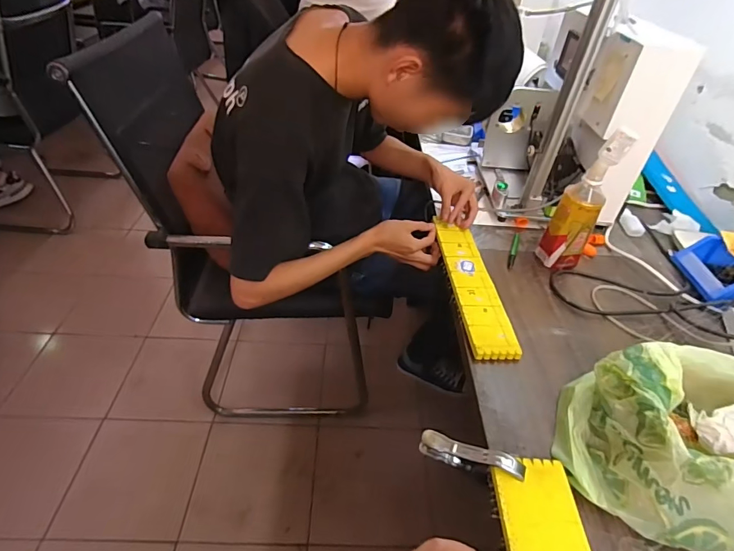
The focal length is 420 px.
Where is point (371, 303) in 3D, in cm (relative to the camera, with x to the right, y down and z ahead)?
(1.1, 6.5, 99.2)

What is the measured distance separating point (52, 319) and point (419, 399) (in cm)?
136.1

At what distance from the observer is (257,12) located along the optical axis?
137.7 centimetres

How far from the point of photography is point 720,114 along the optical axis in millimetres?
895

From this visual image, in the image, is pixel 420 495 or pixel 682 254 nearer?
pixel 682 254

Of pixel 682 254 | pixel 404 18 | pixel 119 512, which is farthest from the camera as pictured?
pixel 119 512

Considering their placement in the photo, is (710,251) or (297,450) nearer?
(710,251)

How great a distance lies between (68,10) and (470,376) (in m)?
2.110

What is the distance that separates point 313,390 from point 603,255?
3.347 feet

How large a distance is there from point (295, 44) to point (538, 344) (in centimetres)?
58.9

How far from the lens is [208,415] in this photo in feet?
4.071

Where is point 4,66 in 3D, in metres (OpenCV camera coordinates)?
(-1.229, -0.709, 1.428)

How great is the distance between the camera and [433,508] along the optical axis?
1.050 metres

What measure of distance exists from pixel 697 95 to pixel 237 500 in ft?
4.773

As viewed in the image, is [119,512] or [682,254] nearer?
[682,254]

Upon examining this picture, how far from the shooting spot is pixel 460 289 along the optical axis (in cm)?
69.2

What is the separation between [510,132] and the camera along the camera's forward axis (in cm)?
93.5

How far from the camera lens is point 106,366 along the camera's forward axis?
1.350m

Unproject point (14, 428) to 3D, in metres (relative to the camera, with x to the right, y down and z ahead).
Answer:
(-0.974, 0.424, 1.166)

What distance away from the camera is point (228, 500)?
42.04 inches

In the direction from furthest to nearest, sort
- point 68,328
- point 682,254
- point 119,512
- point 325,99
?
point 68,328 → point 119,512 → point 682,254 → point 325,99

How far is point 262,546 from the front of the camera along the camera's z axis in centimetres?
99.2

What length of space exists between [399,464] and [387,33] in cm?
98.8
